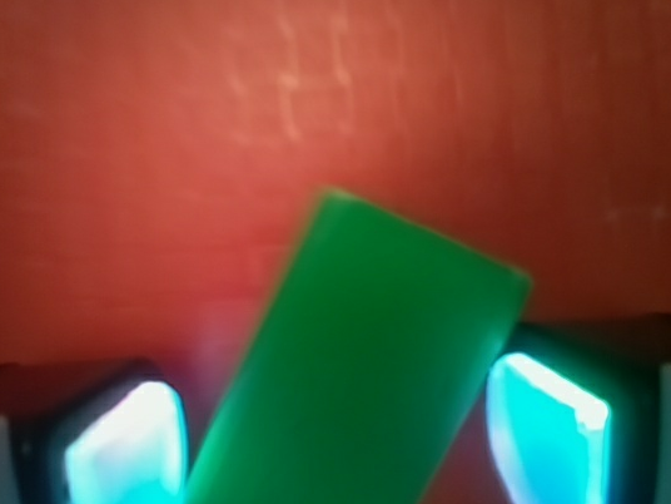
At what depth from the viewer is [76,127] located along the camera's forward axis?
82 mm

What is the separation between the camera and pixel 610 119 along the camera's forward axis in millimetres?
80

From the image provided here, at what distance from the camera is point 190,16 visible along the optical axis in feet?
0.262

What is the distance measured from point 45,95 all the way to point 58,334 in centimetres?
5.0

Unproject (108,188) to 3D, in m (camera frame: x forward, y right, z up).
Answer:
(0.083, -0.047, 0.013)

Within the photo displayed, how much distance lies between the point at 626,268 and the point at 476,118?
0.146ft

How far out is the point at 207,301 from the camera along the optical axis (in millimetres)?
84

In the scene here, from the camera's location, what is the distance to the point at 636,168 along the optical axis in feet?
0.266

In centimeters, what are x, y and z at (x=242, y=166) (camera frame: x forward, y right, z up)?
(8.2, -1.9, 1.7)

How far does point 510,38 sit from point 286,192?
0.178 ft

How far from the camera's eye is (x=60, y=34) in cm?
8.0

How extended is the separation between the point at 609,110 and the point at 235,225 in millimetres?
79

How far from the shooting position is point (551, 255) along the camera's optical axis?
0.272ft

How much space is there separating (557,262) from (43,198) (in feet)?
0.353

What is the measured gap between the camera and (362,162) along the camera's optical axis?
8.2 cm

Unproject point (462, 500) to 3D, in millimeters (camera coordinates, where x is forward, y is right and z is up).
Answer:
(82, 26, -50)

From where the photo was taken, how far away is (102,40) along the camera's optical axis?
80 millimetres

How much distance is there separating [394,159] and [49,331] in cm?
8.1
